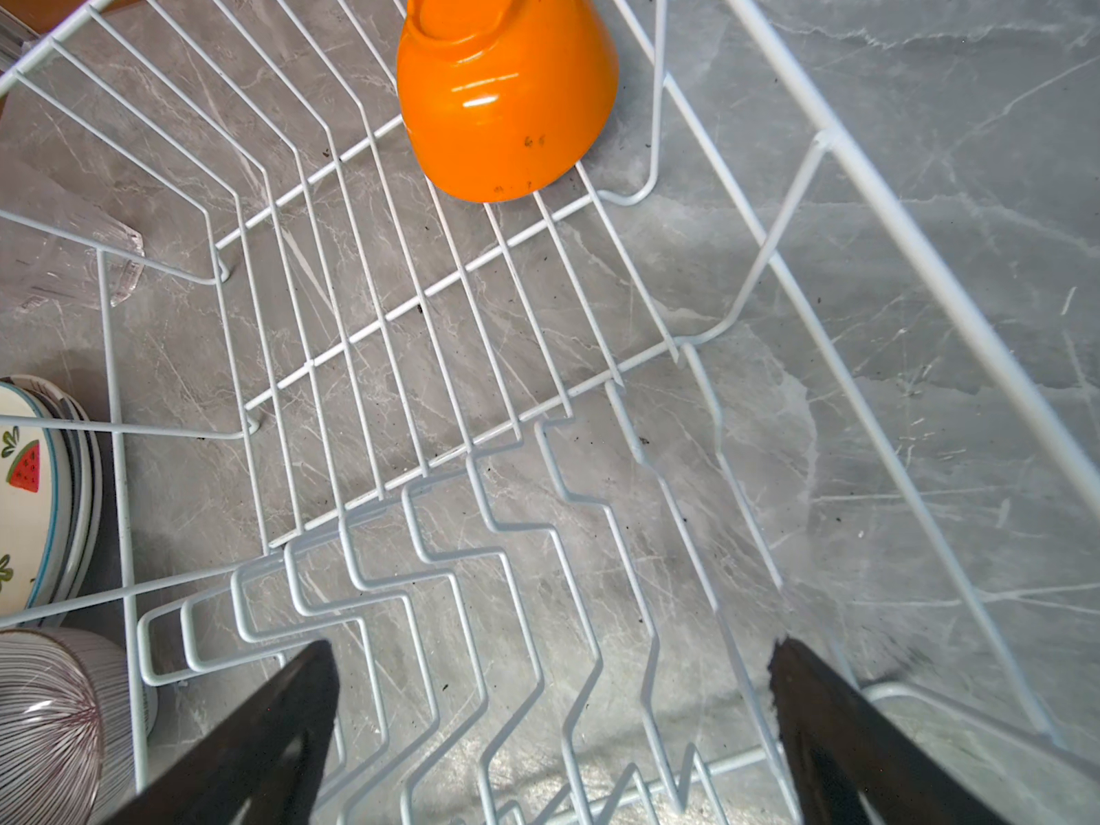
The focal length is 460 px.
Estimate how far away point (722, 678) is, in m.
0.19
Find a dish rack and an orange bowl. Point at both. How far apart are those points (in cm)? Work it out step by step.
Dish rack: at (649, 786), depth ≈ 19.3 cm
Orange bowl: at (507, 70), depth ≈ 19.7 cm
Offset in the image plane ≈ 28.8 cm
Depth offset = 19.7 - 19.3 = 0.4 cm
Straight-line distance = √(offset in the image plane² + depth offset²) = √(28.8² + 0.4²) = 28.8 cm
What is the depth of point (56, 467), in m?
0.28
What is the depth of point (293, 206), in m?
0.32
